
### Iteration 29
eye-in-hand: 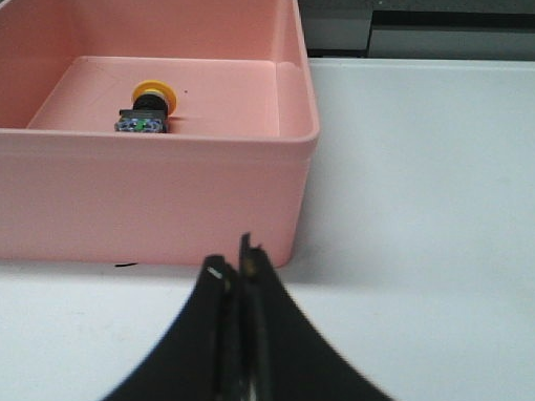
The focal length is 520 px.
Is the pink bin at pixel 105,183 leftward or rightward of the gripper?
left

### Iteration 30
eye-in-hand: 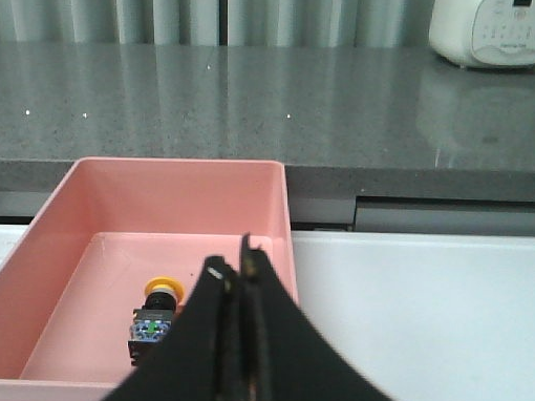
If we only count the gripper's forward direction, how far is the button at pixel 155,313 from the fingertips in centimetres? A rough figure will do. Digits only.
28
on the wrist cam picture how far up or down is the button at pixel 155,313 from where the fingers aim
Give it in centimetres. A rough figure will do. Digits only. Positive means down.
+23
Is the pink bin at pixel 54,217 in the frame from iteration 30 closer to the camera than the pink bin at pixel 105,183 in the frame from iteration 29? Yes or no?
No.
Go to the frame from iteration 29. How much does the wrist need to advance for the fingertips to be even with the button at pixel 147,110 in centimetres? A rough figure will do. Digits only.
30
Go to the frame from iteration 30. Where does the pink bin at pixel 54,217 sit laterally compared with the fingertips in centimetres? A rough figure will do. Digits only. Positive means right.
-18
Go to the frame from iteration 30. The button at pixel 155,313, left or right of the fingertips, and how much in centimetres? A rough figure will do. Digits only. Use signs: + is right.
-7
